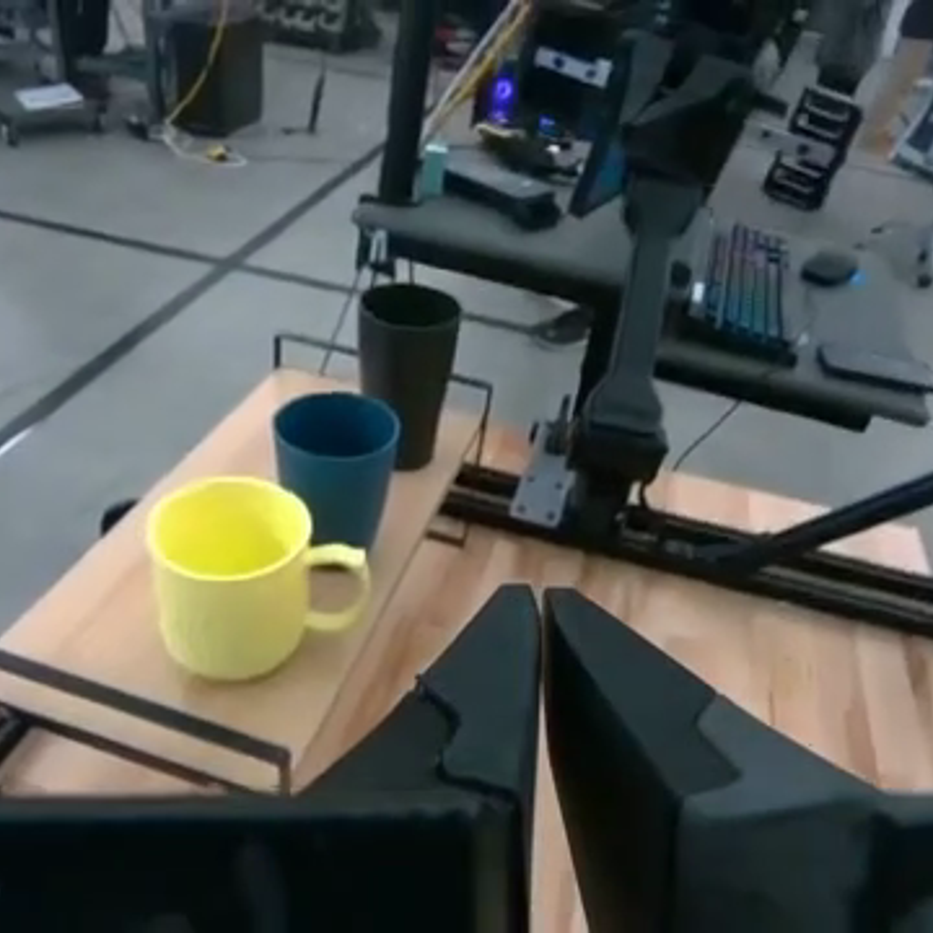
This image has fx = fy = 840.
Input: If the robot clears objects from left to right in the image, which does it pick first, the black cup near (x=408, y=312) or the yellow mug?
Output: the yellow mug
Input: Which way should I push the yellow mug to get it closer to the black cup near (x=408, y=312): right or left, from the camera's view?
Output: right
Input: Sweeping upward from the bottom border of the picture, would the black cup near (x=408, y=312) be reached before the yellow mug?
Output: no
